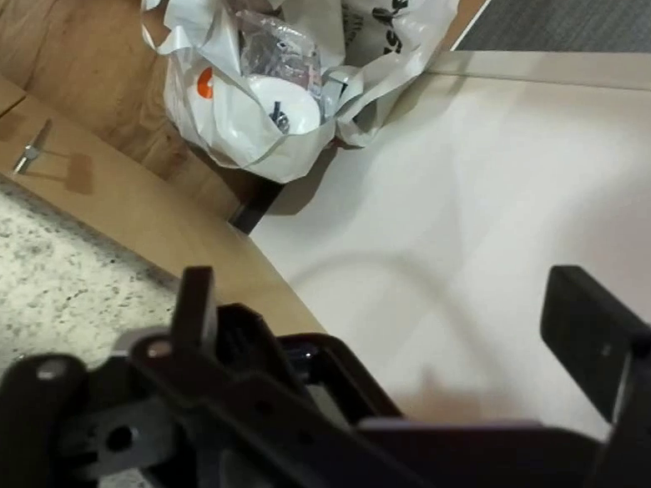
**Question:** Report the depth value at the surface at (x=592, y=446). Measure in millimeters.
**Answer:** It's about 97 millimeters away.

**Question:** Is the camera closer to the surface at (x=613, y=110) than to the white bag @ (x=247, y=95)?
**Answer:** Yes

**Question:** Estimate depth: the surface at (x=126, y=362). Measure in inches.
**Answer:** I'd estimate 4.6 inches.

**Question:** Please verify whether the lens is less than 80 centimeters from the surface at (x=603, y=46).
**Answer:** No

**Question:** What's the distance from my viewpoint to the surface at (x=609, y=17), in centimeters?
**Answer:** Roughly 147.1 centimeters from the viewpoint.

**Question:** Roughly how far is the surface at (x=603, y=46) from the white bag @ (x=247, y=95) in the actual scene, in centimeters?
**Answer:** It's about 105.6 centimeters.

